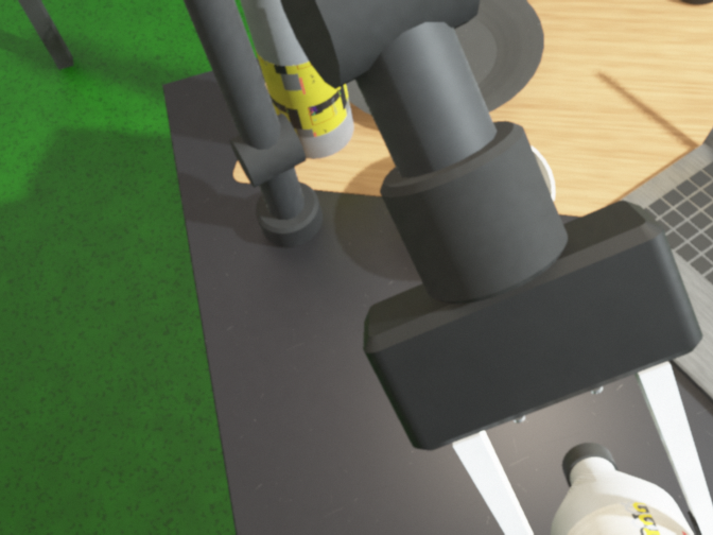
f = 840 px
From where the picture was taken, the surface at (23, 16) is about 228 centimeters away.
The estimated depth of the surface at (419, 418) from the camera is 36 centimeters.
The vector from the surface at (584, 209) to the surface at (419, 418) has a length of 62 centimeters.
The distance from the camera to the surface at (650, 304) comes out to 34 centimeters.
